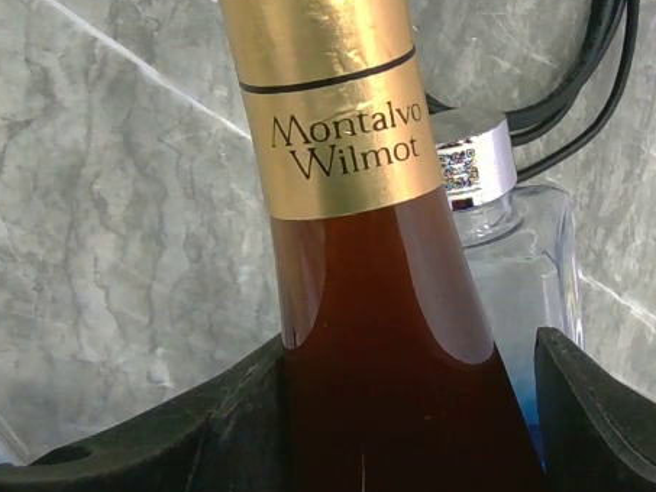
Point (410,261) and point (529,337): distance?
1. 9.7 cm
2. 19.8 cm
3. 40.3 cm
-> 1.
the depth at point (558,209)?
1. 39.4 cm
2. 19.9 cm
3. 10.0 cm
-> 2.
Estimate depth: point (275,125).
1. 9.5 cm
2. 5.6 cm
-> 1.
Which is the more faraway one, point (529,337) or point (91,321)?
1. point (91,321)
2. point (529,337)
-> 1.
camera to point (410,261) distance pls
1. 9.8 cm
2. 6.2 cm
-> 1.
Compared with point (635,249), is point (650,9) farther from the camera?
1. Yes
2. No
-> 2.
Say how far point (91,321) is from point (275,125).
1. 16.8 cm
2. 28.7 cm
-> 1.
